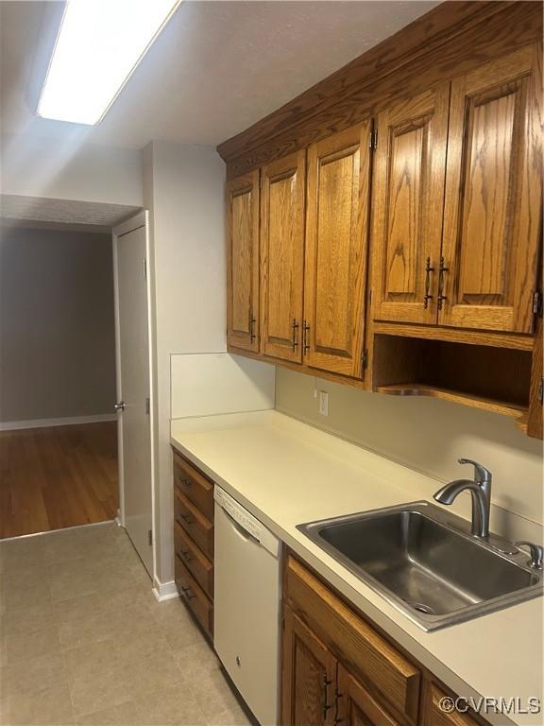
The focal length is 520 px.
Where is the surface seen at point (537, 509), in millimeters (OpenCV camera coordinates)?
(758, 419, 1482)

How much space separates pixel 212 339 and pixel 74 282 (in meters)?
4.34

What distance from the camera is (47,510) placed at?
3904 mm

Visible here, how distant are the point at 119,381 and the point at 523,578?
267cm

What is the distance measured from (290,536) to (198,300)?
57.2 inches

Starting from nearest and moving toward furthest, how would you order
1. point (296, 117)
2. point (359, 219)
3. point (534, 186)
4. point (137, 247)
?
point (534, 186)
point (359, 219)
point (296, 117)
point (137, 247)

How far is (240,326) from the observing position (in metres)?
2.60

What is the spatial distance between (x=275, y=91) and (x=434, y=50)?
2.23 ft

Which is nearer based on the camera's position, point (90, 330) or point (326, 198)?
point (326, 198)

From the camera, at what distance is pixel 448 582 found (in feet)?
5.33

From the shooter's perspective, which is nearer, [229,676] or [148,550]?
[229,676]

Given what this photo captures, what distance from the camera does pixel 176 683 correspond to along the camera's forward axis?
2205 mm

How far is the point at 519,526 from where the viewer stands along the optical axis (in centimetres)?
153

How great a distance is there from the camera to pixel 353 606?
4.42 ft

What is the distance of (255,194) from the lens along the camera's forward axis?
2.37 m

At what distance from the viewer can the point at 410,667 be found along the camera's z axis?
3.78ft

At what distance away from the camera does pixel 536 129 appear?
1144 millimetres

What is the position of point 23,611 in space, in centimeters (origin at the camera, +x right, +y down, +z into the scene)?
(-129, 128, 269)

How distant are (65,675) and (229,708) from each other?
2.45 ft

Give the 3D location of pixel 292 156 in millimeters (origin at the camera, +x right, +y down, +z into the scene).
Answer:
(81, -823, 2074)

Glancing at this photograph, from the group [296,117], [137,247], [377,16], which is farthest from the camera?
[137,247]

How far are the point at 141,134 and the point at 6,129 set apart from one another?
604 mm

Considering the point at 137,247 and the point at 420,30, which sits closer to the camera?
the point at 420,30
